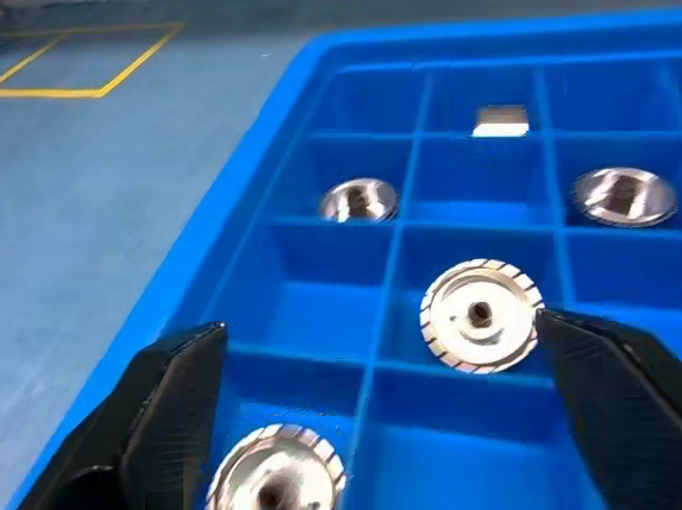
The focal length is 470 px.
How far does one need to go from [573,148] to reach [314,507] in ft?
0.545

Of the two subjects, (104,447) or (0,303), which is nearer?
(104,447)

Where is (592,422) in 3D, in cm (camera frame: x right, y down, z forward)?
(4.3, 2.9, 8.0)

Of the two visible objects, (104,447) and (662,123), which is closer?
(104,447)

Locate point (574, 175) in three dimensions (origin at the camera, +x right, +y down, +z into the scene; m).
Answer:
(0.097, -0.033, 0.196)

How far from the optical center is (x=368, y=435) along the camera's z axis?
0.130 meters

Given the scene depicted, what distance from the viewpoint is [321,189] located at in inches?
9.06

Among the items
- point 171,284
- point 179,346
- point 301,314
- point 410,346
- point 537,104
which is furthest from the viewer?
point 537,104

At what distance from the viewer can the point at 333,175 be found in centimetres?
22.7

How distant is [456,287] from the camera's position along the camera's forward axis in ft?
0.508

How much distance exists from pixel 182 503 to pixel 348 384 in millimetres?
74

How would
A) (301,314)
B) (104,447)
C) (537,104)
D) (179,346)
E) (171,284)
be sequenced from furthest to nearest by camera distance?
(537,104), (301,314), (171,284), (179,346), (104,447)

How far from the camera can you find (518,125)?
204 mm

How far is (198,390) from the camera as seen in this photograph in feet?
0.272

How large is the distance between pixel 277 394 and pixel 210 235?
0.057m

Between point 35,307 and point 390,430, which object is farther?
point 35,307

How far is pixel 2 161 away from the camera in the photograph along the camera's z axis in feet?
1.122

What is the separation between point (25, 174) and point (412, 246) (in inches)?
11.55

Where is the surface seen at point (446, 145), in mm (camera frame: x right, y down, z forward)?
(46, -48, 205)

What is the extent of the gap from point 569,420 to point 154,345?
0.259ft

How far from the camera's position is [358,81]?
0.249 meters

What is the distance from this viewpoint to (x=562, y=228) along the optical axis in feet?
0.518

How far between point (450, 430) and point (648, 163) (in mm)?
133
